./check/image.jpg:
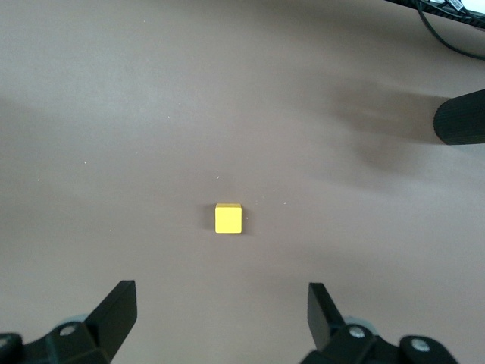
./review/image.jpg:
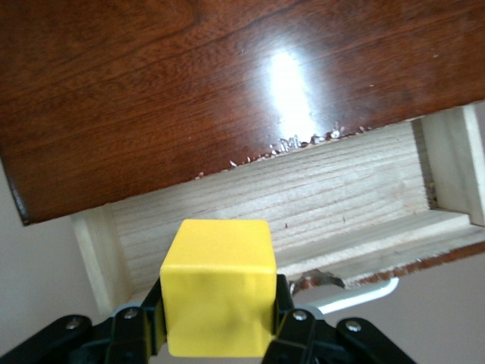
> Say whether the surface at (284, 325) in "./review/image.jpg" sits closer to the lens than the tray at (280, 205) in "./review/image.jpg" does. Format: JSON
{"estimate": true}
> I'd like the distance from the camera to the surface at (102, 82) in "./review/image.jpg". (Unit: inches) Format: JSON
{"estimate_in": 6.9}
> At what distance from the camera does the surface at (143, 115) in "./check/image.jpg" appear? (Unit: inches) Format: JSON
{"estimate_in": 23.1}
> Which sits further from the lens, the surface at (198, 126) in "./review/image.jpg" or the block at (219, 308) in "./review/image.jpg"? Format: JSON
{"estimate": "surface at (198, 126) in \"./review/image.jpg\""}
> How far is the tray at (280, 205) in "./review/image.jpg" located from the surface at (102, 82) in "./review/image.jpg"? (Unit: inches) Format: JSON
{"estimate_in": 6.9}
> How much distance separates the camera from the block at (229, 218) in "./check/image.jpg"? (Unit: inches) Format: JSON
{"estimate_in": 21.8}
